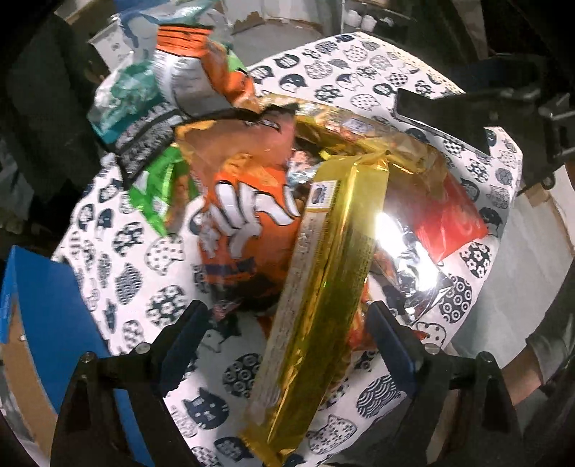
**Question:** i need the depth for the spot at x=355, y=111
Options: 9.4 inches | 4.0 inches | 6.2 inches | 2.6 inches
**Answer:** 9.4 inches

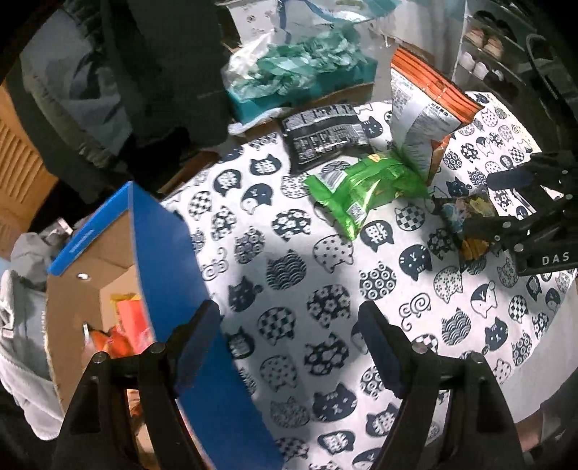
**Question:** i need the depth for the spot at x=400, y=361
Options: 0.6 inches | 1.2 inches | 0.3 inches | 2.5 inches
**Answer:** 2.5 inches

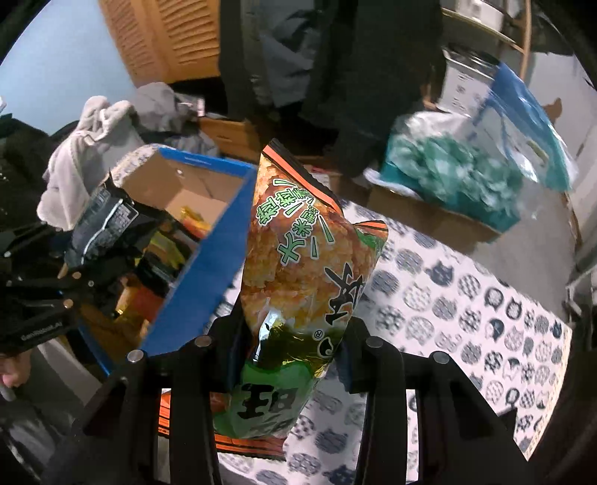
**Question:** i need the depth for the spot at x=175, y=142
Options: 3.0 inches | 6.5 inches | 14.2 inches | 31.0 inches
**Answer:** 31.0 inches

